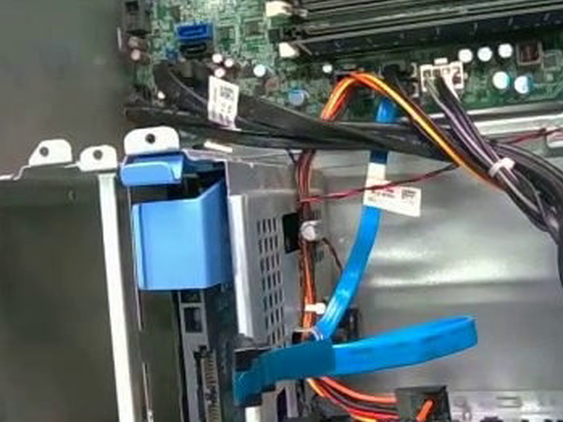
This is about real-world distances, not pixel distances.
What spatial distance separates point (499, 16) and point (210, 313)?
0.176m

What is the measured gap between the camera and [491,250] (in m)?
0.318

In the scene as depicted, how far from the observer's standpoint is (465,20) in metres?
0.270

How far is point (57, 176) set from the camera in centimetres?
21.7

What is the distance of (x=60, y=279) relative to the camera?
270 millimetres

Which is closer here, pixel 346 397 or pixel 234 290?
pixel 234 290

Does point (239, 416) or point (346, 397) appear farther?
point (346, 397)

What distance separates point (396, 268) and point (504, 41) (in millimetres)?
123

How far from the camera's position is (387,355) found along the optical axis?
15.8 cm

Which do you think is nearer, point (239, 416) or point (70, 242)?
point (239, 416)

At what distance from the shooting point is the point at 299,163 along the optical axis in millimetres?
269

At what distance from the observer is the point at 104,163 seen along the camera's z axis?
0.193 metres

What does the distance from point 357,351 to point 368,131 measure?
0.120 meters

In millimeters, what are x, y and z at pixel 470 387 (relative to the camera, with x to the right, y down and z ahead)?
(96, 90, 323)

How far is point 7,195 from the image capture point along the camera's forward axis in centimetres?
23.3

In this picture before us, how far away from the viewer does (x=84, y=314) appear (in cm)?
28.4

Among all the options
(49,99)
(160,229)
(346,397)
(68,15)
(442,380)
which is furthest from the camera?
(442,380)

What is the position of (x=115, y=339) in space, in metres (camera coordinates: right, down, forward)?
(-0.051, 0.039, 0.199)

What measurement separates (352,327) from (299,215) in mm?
77

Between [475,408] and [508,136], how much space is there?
0.448 feet

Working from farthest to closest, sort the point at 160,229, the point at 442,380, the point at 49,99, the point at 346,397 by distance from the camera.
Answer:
1. the point at 442,380
2. the point at 49,99
3. the point at 346,397
4. the point at 160,229

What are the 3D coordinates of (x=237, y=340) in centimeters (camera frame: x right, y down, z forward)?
(-1.3, 3.8, 19.0)

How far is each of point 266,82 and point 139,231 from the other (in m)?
0.152
